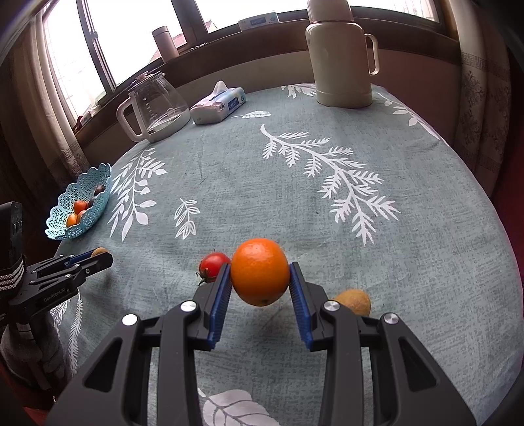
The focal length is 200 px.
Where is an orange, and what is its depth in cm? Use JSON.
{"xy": [259, 263], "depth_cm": 10.4}
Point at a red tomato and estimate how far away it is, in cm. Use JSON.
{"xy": [210, 265], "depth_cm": 15.1}
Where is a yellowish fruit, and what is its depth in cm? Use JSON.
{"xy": [355, 299], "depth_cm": 10.3}
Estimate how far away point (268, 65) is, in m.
0.519
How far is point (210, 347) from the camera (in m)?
0.064
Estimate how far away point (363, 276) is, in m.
0.131
